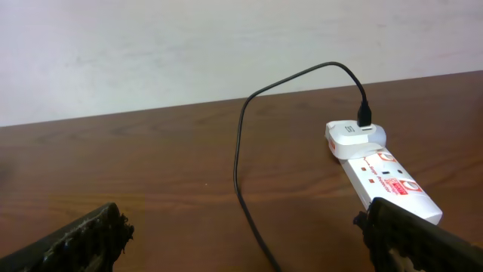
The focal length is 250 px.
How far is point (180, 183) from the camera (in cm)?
37.4
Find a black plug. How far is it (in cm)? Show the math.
Position in the image: (364, 114)
Opposite edges: (364, 100), (364, 126)
Apparent size = 126 - 100 = 26 px
True size ≈ 3.5 cm
Depth = focal length × true size / apparent size = 250 × 3.5 / 26 = 33.7 cm
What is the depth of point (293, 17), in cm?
51.3
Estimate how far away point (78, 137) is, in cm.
57.6
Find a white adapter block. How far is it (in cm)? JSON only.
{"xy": [379, 177], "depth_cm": 29.6}
